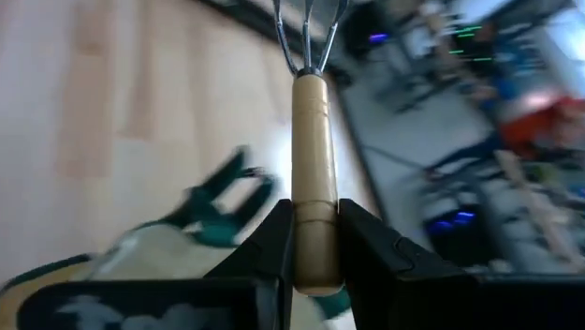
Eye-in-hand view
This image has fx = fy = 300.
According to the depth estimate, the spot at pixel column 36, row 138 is 0.25 metres from the camera.
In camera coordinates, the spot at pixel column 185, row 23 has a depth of 0.44 metres.
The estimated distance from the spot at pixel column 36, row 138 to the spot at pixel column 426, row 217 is 2.93 metres.
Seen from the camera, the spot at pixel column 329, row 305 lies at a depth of 0.18 metres.
